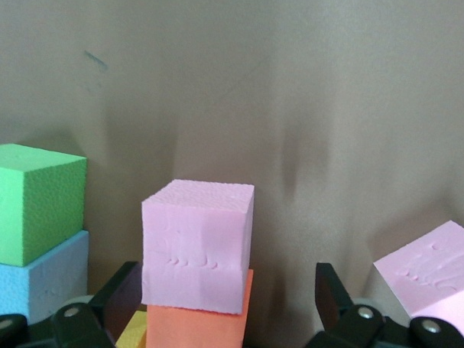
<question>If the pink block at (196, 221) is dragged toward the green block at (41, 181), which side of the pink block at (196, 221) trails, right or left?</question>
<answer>right</answer>
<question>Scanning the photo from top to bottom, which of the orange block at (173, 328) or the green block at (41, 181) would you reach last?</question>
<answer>the orange block</answer>
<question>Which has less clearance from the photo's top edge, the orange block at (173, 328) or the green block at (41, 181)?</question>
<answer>the green block</answer>
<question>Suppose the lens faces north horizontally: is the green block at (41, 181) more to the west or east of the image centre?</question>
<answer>west</answer>
